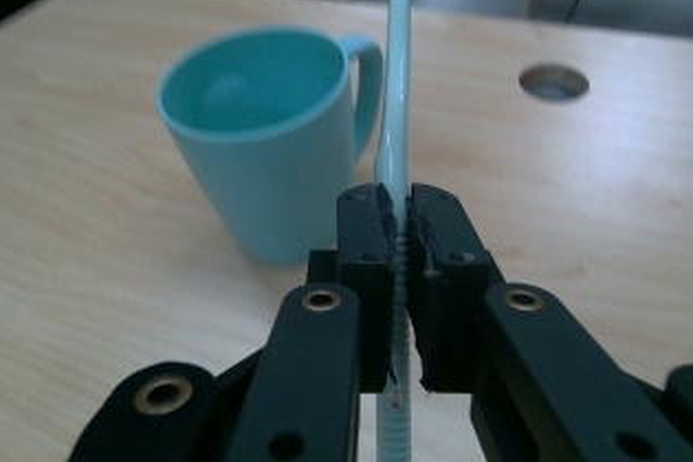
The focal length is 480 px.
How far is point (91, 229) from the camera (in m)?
0.295
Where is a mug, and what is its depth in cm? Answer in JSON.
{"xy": [225, 84], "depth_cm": 24.8}
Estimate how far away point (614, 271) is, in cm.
24.3
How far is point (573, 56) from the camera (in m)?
0.375
